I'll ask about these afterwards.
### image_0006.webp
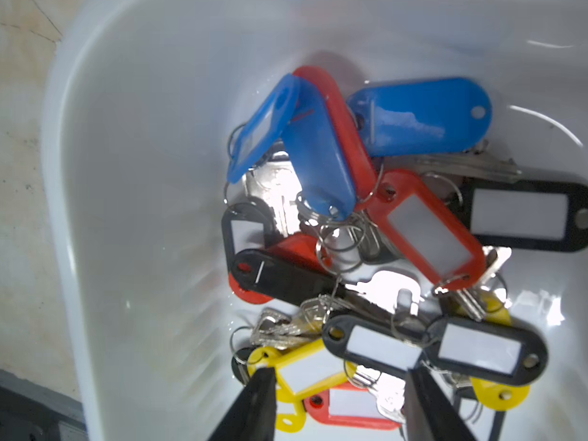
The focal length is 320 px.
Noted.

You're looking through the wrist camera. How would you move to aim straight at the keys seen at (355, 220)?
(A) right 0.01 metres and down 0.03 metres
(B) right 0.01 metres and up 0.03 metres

B

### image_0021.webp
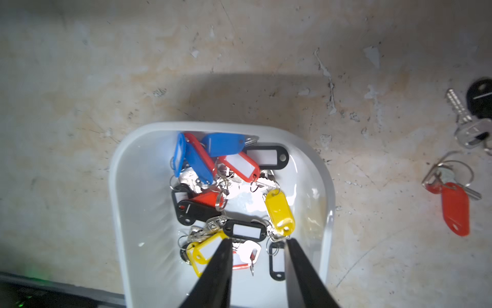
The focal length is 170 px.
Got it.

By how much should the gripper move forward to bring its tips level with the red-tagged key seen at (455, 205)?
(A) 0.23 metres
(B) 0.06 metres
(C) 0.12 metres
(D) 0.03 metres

B

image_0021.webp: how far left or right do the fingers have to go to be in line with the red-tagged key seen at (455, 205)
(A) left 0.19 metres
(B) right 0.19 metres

B

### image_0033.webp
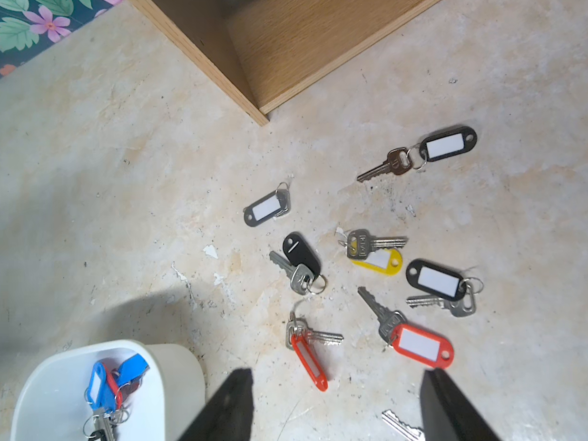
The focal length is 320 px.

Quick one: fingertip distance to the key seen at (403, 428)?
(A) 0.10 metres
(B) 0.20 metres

B

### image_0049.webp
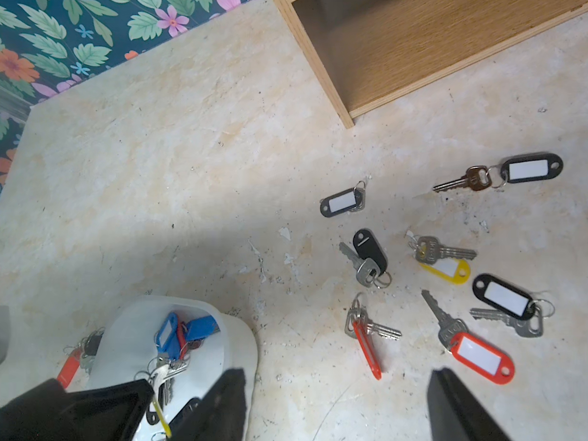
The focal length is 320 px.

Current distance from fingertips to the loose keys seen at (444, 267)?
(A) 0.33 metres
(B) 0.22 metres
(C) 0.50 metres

B

